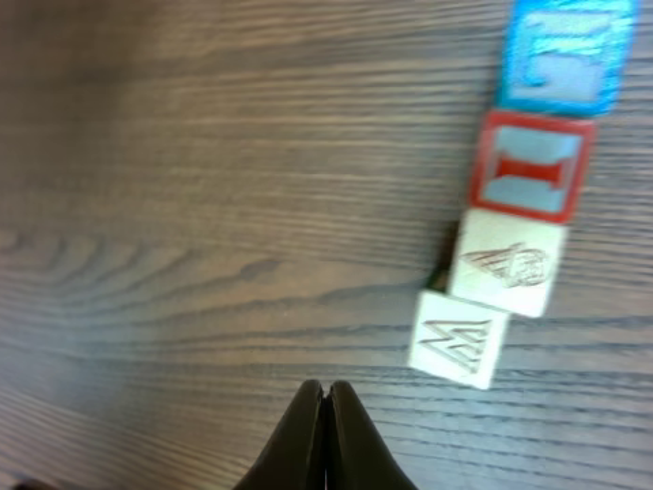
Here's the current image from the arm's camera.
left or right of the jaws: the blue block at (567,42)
right
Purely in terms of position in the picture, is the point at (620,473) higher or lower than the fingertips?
lower
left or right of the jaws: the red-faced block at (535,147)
right
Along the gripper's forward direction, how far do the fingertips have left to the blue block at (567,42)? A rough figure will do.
6 cm
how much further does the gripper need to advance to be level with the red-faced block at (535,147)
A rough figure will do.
6 cm
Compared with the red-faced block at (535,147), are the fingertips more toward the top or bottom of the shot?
bottom
